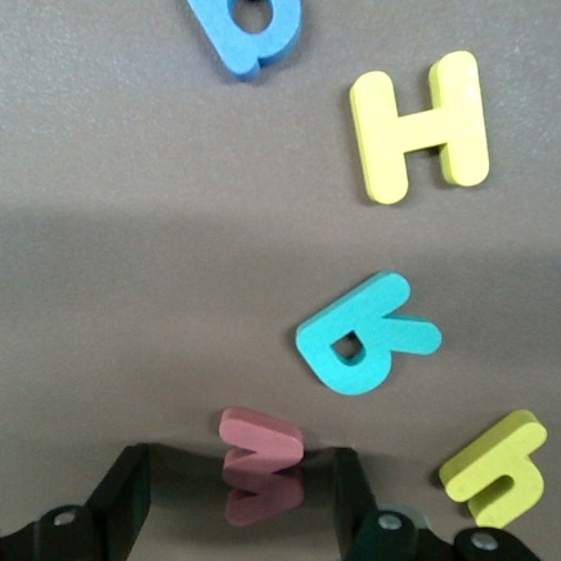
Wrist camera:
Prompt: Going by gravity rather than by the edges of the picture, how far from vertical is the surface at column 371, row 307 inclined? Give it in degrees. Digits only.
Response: 89

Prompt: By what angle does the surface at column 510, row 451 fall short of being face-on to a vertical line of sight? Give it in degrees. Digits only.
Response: 2

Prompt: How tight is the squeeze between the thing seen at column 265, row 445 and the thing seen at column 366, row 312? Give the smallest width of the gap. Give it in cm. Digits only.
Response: 1.7

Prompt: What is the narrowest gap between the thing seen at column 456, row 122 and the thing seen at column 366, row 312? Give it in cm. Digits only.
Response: 1.7

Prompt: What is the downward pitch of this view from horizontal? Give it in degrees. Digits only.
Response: 78

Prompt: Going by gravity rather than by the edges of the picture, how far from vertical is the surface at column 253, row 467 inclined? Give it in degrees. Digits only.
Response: 87

